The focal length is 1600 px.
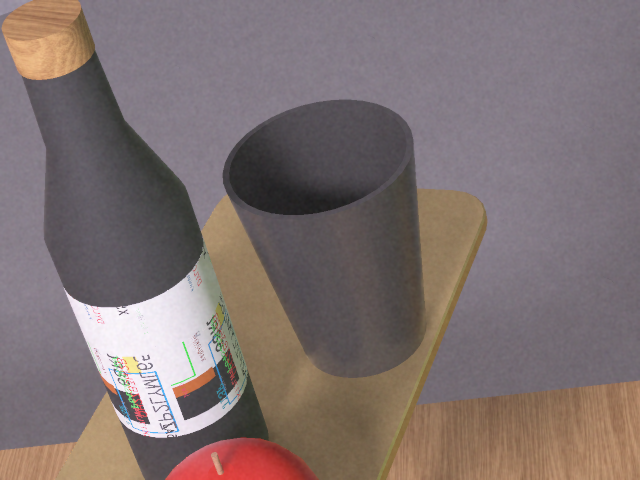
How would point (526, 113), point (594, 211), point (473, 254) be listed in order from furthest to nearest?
1. point (526, 113)
2. point (594, 211)
3. point (473, 254)

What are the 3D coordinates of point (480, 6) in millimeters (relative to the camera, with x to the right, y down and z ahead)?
(285, -414, 2836)

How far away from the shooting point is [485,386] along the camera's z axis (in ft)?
6.929

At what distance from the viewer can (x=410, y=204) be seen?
2.266 ft

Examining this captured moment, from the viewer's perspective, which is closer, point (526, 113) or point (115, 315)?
point (115, 315)

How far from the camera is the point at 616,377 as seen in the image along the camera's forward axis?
6.803 ft

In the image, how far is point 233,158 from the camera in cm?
70.7

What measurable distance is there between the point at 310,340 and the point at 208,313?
88mm

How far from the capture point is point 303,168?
0.740 metres

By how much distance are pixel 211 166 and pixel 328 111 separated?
1919 millimetres

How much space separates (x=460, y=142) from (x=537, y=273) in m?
0.354

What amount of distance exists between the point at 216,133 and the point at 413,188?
2032mm

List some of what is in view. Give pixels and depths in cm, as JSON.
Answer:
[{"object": "bottle", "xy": [129, 253], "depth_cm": 61.4}]

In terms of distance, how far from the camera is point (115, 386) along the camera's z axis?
2.185 feet

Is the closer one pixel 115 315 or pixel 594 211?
pixel 115 315

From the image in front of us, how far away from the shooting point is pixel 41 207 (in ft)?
8.691

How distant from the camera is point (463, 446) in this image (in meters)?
1.091

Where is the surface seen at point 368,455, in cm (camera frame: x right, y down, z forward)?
(2.1, 9.4, 69.8)
